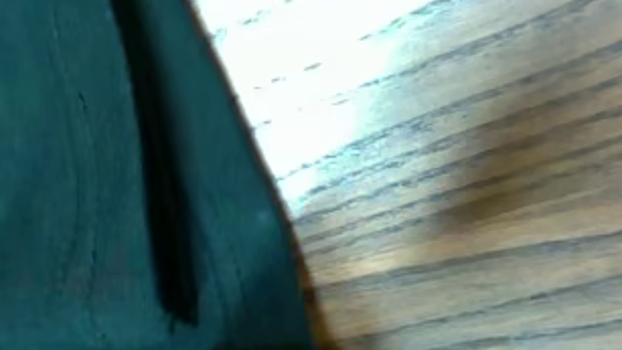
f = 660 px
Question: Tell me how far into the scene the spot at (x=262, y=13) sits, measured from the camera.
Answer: About 127 millimetres.

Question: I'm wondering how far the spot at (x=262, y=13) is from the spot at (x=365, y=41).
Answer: About 21 millimetres.

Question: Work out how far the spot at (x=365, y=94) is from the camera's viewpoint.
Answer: About 127 millimetres.

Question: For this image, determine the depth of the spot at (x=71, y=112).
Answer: About 133 millimetres.

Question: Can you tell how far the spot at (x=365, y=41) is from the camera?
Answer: About 125 millimetres.

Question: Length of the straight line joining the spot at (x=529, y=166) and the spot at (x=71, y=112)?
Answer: About 91 millimetres.

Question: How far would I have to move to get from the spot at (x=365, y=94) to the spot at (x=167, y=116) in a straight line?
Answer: About 40 millimetres.

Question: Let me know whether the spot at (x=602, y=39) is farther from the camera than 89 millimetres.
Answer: Yes.

